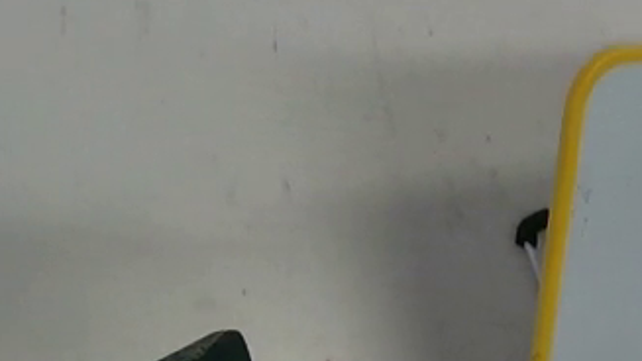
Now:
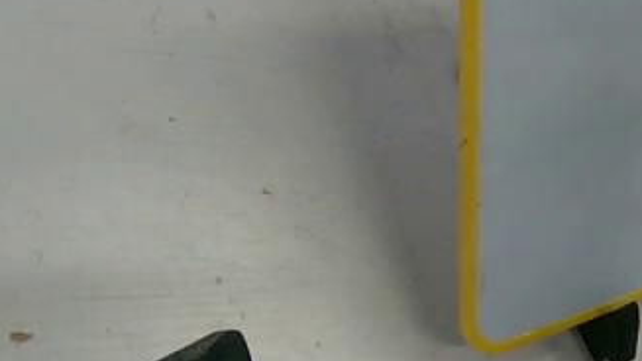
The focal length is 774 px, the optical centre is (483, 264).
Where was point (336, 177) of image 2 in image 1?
[395, 347]
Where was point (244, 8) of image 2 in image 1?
[317, 177]
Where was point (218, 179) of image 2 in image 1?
[285, 352]
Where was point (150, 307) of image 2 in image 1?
out of view
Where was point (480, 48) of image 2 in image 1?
[560, 275]
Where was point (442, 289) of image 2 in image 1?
out of view
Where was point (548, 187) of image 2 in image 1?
out of view
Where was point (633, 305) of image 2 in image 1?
out of view
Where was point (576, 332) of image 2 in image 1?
out of view
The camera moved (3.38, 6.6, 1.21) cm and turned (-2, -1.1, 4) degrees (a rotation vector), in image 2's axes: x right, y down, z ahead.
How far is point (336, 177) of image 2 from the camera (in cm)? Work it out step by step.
Same point in image 1: (395, 347)
Lens distortion: small
Corrected for the turn = (395, 347) rotated by (2, 1.1, -4) degrees = (415, 325)
Disparity in y = 325 - 177 = 148 px
Pixels from centre = 325 - 264 = 61 px
Depth = (focal length × move down - pixels from centre × move ahead) / disparity = (774 × 6.6 - 61 × 1.21) / 148 = (5108.4 - 73.81) / 148 = 5034.59 / 148 = 34.0 cm
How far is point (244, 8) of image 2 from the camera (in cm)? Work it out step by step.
Same point in image 1: (317, 177)
Lens distortion: small
Corrected for the turn = (317, 177) rotated by (2, 1.1, -4) degrees = (325, 161)
Disparity in y = 161 - 8 = 153 px
Pixels from centre = 161 - 264 = -103 px
Depth = (focal length × move down - pixels from centre × move ahead) / disparity = (774 × 6.6 - (-103) × 1.21) / 153 = (5108.4 - (-124.63)) / 153 = 5233.03 / 153 = 34.2 cm
